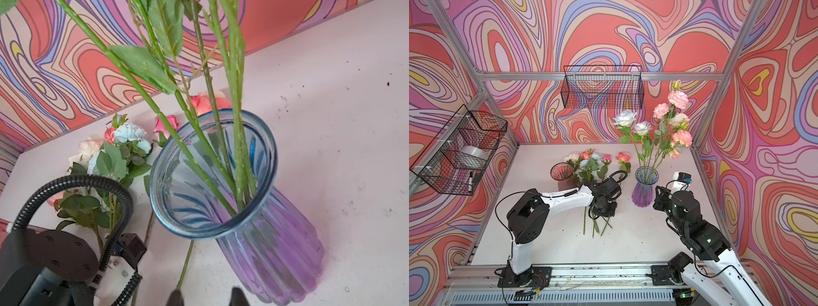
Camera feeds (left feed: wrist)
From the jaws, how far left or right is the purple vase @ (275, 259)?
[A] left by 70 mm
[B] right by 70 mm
B
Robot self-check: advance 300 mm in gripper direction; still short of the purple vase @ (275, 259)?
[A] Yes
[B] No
B
